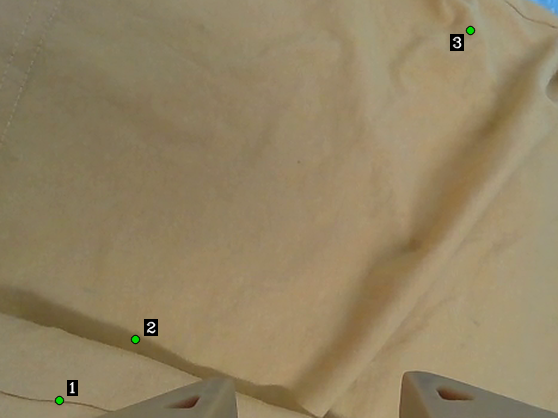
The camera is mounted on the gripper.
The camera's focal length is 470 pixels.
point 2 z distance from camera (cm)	17.6
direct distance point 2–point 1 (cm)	3.1
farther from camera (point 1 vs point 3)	point 3
